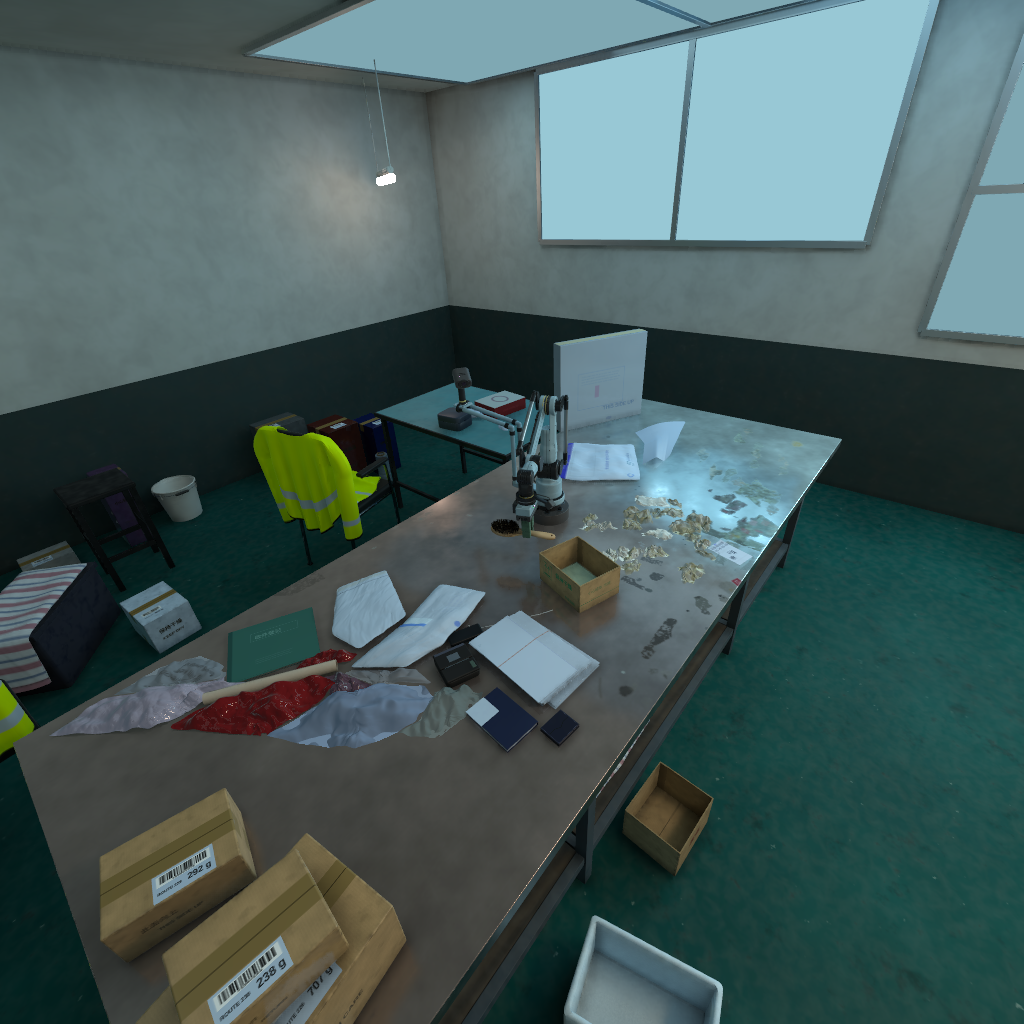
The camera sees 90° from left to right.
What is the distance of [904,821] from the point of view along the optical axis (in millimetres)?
1759

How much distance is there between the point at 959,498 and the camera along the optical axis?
3209mm

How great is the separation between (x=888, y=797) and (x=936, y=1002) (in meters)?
0.582

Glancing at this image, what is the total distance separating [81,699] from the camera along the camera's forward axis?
2397mm

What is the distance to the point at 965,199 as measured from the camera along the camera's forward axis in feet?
8.603

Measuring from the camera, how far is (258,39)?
2.787 metres

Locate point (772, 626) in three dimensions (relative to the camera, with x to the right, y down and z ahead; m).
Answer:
(1.309, 0.575, 2.555)

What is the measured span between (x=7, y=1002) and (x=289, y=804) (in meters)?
1.301

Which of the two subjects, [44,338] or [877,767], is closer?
[877,767]

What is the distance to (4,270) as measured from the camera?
2.883 m

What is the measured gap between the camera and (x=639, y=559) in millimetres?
1784

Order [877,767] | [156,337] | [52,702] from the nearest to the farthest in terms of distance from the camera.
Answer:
[877,767] < [52,702] < [156,337]

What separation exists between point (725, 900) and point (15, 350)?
4.452 m

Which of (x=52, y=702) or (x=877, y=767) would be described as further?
(x=52, y=702)

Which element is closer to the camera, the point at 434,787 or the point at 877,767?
the point at 434,787

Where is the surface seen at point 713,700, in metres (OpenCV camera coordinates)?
(0.875, 0.819, 2.209)

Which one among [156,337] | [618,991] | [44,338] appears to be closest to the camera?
[618,991]

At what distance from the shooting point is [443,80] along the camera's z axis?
393.5 centimetres

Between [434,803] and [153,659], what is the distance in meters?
2.229

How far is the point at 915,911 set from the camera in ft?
5.066

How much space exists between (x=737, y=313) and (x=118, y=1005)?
4181 millimetres

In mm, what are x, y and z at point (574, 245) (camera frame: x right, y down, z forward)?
(512, -2181, 4162)

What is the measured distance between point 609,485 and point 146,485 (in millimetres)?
3474
